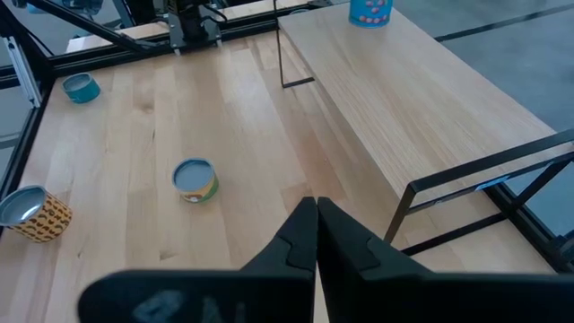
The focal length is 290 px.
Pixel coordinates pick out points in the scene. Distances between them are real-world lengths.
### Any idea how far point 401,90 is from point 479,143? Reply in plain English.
approx 11.0cm

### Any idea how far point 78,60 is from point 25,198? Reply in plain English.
approx 45.2cm

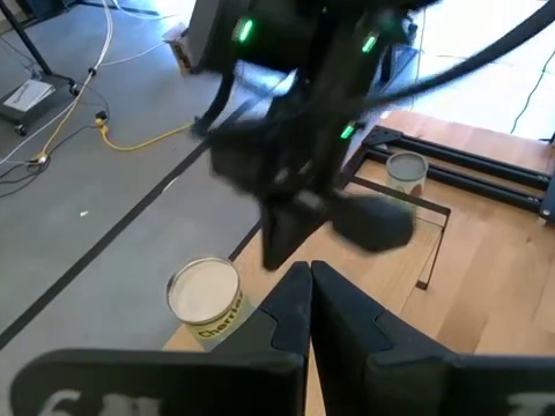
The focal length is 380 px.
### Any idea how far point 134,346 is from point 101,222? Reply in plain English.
approx 77.6cm

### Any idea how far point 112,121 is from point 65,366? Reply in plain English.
approx 284.2cm

